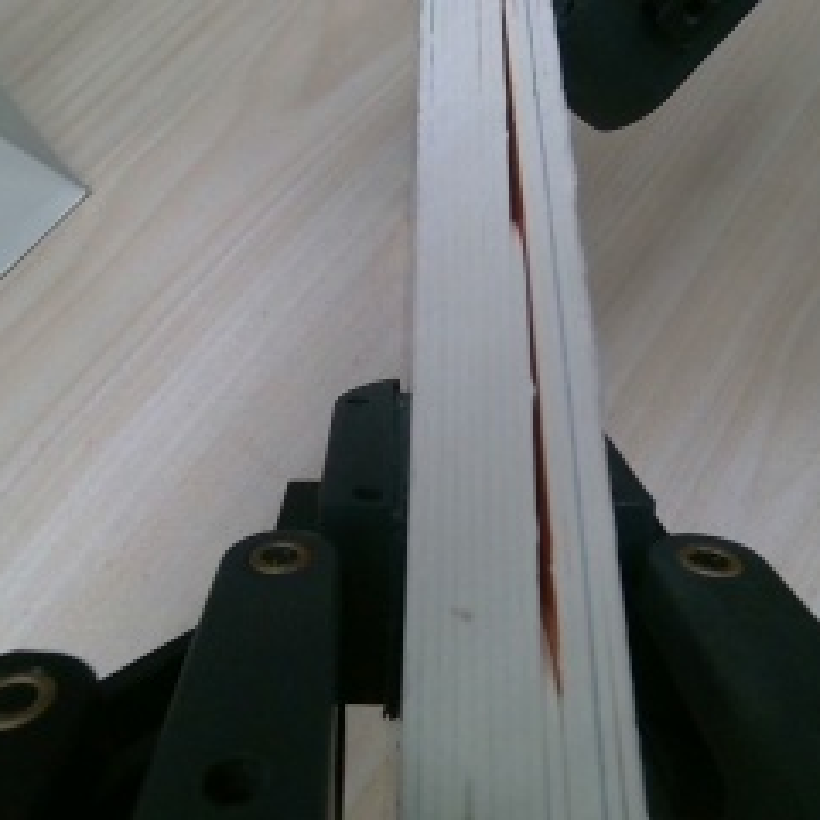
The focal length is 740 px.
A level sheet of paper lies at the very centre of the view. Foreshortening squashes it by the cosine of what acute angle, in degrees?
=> 24
